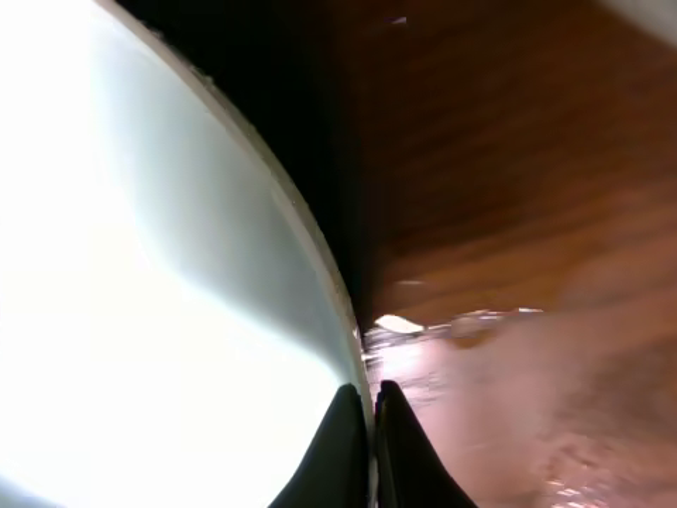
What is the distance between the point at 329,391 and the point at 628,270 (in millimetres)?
78

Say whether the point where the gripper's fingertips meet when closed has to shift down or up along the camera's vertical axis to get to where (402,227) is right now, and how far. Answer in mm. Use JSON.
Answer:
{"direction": "up", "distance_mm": 41}

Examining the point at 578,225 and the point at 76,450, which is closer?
the point at 578,225

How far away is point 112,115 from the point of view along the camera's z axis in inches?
3.83

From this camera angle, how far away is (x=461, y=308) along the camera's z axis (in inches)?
4.69

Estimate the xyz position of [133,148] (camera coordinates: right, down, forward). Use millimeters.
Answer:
(-44, -22, 99)

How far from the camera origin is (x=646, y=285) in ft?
0.359

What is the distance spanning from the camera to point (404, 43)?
0.314 feet

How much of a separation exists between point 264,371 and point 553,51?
0.315 feet

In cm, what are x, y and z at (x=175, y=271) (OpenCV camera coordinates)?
(-3.8, 0.4, 10.8)

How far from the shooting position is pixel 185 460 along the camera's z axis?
12.8 centimetres

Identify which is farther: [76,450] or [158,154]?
[76,450]

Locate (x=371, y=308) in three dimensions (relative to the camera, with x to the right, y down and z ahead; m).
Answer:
(0.009, 0.015, 0.122)

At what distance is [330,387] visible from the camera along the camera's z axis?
10.8 centimetres

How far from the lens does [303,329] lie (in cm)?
10.6

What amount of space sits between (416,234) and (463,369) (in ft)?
0.139

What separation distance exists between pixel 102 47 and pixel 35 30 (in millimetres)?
13

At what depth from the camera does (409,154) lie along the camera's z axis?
0.105 meters

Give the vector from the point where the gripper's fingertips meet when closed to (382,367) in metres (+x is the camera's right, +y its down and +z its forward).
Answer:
(0.009, -0.002, 0.035)

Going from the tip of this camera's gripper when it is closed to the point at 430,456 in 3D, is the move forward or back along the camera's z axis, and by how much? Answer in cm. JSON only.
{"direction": "back", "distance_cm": 3.1}

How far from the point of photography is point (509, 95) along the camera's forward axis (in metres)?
0.097

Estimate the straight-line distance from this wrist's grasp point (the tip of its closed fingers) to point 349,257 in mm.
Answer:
40

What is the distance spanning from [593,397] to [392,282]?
0.215 feet

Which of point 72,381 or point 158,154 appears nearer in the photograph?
point 158,154

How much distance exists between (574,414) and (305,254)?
91 mm
